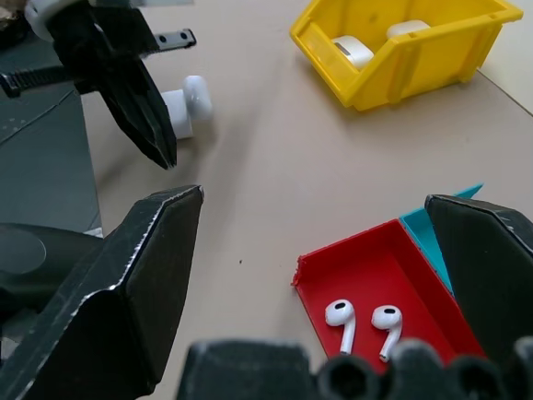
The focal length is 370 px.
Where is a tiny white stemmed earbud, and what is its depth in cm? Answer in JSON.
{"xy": [388, 317], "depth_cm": 20.7}
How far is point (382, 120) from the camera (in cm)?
32.7
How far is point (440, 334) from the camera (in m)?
0.21
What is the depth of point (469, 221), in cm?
8.2
